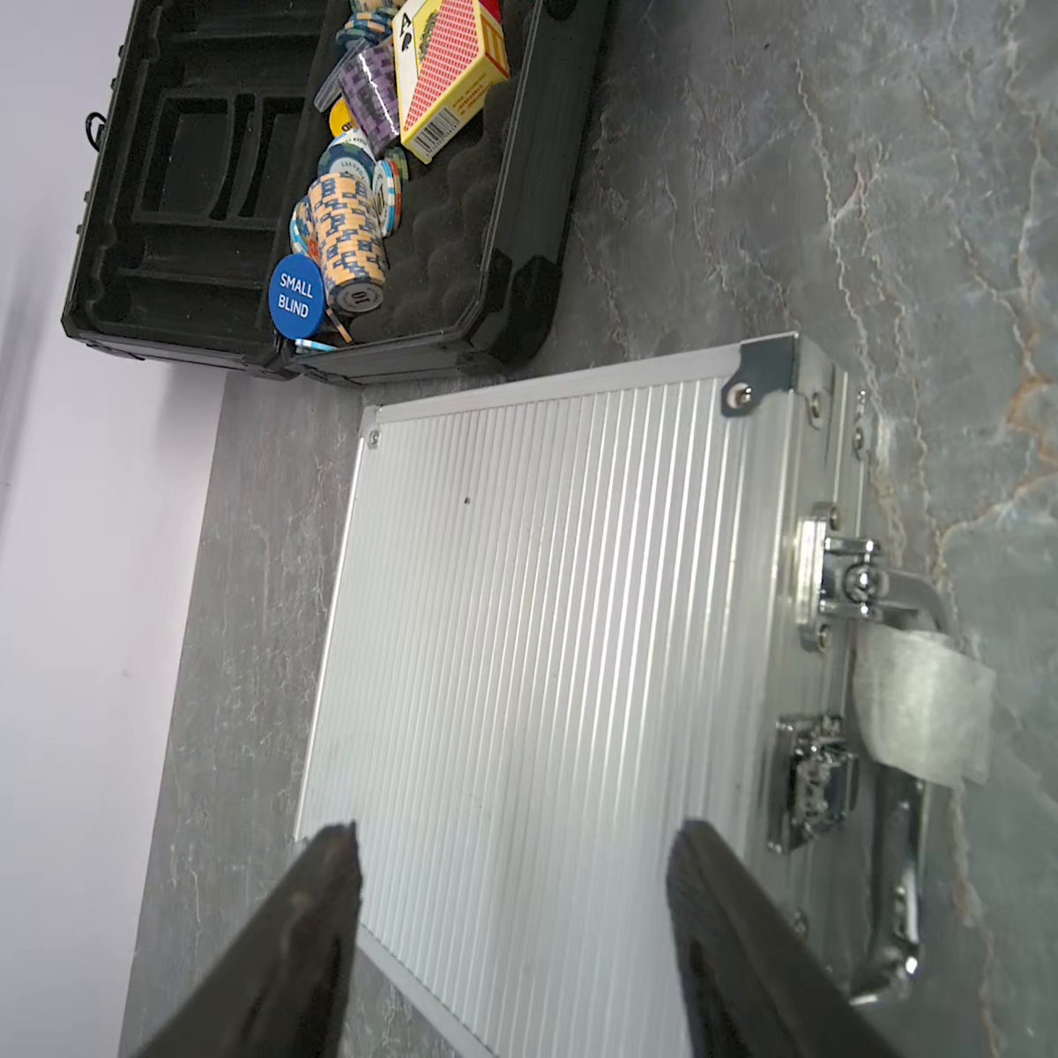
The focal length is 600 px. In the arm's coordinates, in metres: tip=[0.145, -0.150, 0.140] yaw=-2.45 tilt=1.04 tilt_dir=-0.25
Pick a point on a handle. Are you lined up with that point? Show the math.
Handle: pixel (897, 879)
Going straight down, the gripper lands at: (727, 807)
Error right in the image: about 0.022 m
Error up in the image: about -0.019 m
Image right, in the arm's axes = (cos(yaw), sin(yaw)) = (cos(-2.45), sin(-2.45)) = (-0.770, -0.638)
Image up, in the arm's axes = (-sin(yaw), cos(yaw)) = (0.638, -0.770)
Move = error right * image right + error up * image up = 0.022 * (-0.770, -0.638) + (-0.019) * (0.638, -0.770) = (-0.029, 0.001) m
New position = tip + move = (0.145, -0.150) + (-0.029, 0.001) = (0.116, -0.149) m
Length of the move = sqrt((-0.029)^2 + 0.001^2) = 0.029 m
Lined up (within 0.02 m)? 0.029 >= 0.02, so no
